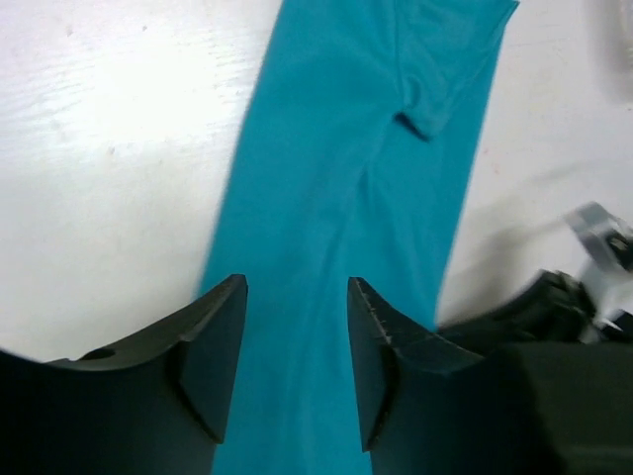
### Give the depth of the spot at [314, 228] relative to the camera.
Around 11.7 inches.

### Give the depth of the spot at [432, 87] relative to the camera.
Around 12.6 inches.

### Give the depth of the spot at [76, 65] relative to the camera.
Around 9.2 inches.

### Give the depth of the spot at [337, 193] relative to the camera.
Around 11.9 inches.

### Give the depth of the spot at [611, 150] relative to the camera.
Around 15.9 inches.

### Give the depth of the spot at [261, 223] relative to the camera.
Around 11.2 inches.

